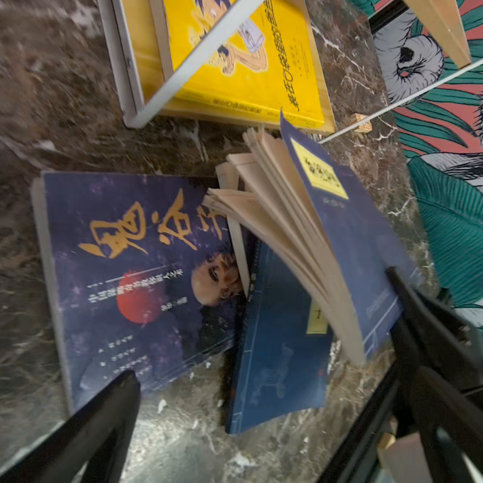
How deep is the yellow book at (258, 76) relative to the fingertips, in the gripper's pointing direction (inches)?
About 10.4 in.
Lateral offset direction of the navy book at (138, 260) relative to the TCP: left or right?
Left for the navy book at (138, 260).
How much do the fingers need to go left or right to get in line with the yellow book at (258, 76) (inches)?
About 0.5 in to the left.
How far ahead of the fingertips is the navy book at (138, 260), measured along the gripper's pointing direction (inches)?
Approximately 4.4 in.
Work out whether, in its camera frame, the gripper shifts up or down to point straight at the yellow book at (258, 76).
Move up in the image.
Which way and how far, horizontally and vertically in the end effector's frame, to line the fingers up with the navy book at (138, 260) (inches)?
Move 3.8 in to the left and 1.1 in down.
